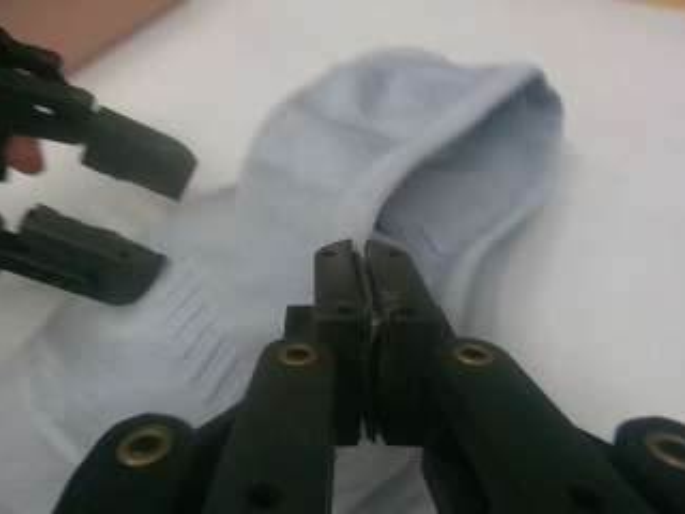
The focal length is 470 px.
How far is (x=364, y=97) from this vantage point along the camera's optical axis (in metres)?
0.23

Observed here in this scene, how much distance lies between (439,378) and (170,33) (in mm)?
412

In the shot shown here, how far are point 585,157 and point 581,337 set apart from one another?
112 mm

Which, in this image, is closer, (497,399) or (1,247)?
(497,399)

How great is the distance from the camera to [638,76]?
0.988ft

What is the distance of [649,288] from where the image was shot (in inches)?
8.52

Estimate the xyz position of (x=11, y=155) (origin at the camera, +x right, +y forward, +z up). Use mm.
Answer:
(-132, 176, 41)

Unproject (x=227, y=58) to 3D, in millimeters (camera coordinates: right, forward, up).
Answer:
(-89, 355, 154)

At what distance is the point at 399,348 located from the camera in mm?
79

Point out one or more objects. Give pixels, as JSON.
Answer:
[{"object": "sock", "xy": [416, 129]}]

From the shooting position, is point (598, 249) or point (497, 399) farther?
point (598, 249)

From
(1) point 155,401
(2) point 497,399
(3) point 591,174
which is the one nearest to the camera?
(2) point 497,399

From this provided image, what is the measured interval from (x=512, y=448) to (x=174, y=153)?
0.16 m

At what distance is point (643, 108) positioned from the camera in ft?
0.93

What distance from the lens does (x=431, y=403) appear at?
2.88 inches

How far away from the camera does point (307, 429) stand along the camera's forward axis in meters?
0.06

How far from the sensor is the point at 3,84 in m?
0.15
